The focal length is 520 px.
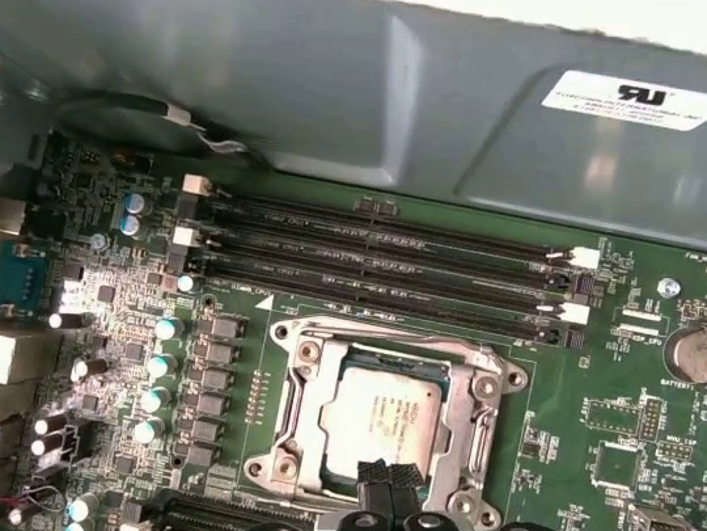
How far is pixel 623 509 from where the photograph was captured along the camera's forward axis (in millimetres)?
197

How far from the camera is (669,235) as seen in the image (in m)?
0.193

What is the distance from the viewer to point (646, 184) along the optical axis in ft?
0.469

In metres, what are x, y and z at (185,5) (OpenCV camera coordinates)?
(-0.033, -0.050, 0.102)

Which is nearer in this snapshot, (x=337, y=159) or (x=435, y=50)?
(x=435, y=50)

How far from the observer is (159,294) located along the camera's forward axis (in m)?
0.212

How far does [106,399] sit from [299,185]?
0.118m

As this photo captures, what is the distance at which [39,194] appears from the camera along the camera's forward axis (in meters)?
0.210

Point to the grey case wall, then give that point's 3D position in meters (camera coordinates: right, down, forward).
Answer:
[396, 81], at (0.009, -0.040, 0.114)

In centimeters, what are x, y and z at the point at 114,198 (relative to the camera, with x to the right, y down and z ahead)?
(-9.9, -2.8, 21.6)

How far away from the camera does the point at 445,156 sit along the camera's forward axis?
15.5 centimetres

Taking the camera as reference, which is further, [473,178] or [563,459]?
[563,459]

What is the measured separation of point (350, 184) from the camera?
0.212 metres

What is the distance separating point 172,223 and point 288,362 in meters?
0.075

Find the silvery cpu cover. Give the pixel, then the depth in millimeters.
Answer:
(458, 416), 195 millimeters

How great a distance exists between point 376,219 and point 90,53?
11.2 cm

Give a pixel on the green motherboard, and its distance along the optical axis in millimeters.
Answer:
(618,422), 199 millimeters

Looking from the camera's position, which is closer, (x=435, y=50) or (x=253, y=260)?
(x=435, y=50)

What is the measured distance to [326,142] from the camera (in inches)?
6.83

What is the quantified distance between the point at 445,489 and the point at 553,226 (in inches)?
4.35

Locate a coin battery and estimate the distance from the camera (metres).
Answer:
(694, 353), 0.194 metres
